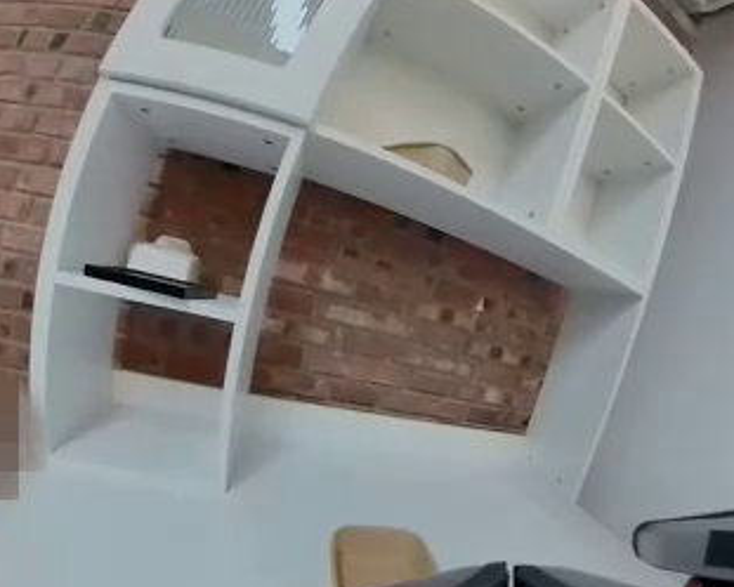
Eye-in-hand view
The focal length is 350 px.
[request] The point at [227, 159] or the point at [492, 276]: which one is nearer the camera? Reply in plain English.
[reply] Depth-wise, of the point at [227, 159] and the point at [492, 276], the nearer is the point at [227, 159].
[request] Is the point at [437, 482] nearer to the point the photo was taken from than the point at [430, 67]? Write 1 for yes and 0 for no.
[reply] 1
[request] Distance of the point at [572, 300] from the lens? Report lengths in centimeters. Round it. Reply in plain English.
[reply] From where the picture was taken, the point at [572, 300] is about 85 centimetres away.
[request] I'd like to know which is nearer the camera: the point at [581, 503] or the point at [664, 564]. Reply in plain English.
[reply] In the depth comparison of the point at [581, 503] and the point at [664, 564], the closer one is the point at [664, 564].
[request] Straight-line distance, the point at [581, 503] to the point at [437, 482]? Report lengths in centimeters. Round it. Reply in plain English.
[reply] distance from the point at [581, 503] to the point at [437, 482] is roughly 66 centimetres
